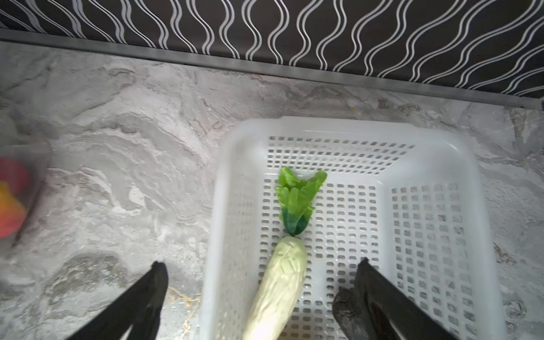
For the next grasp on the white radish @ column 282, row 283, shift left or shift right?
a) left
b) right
b) right
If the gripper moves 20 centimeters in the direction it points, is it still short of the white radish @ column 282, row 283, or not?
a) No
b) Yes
a) No
